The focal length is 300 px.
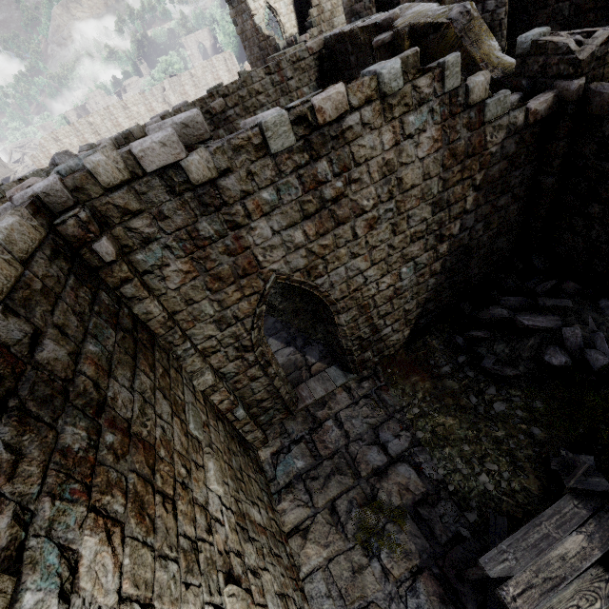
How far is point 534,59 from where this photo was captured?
19.6ft

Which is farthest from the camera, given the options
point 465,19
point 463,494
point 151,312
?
point 465,19

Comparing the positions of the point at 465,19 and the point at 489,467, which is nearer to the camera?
the point at 489,467

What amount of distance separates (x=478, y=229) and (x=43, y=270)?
8102mm

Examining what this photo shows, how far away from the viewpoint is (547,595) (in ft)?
13.9

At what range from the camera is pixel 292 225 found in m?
5.35

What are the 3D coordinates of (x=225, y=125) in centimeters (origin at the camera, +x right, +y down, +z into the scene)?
(-318, -727, 1234)

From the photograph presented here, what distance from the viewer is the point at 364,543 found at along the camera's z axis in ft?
19.3

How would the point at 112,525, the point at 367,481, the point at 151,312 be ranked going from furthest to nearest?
the point at 367,481 → the point at 151,312 → the point at 112,525

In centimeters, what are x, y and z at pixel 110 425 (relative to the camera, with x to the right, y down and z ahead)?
(-193, 121, 303)

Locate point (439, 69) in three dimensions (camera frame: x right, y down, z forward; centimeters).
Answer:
(220, -382, 496)

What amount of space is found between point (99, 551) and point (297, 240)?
15.2 ft

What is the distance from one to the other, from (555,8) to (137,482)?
17529 mm

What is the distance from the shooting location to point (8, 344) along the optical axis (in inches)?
95.1

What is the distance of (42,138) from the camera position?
131 feet

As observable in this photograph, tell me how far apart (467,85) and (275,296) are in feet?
29.5

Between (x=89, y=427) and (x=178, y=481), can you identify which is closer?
(x=89, y=427)

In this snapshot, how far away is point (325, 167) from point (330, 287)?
7.83 feet

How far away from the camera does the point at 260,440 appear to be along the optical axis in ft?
25.1

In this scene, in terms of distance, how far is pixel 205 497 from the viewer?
4.12 metres

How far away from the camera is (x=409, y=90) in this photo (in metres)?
4.95

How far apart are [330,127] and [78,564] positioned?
5622 millimetres

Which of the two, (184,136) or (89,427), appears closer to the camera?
(89,427)
